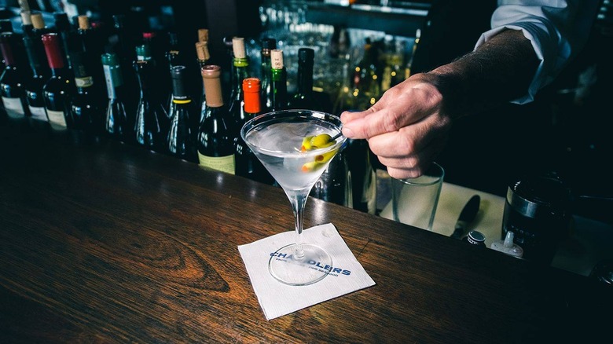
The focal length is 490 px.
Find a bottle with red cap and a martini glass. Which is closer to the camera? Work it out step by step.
Bottle with red cap: pixel (240, 146), depth ≈ 85.6 cm
Martini glass: pixel (295, 181), depth ≈ 53.6 cm
Depths: 53.6 < 85.6
Answer: martini glass
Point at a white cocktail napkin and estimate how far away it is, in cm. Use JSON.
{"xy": [307, 294], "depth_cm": 52.9}
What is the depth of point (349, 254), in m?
0.581
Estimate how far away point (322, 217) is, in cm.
64.9
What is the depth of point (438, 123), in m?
0.564
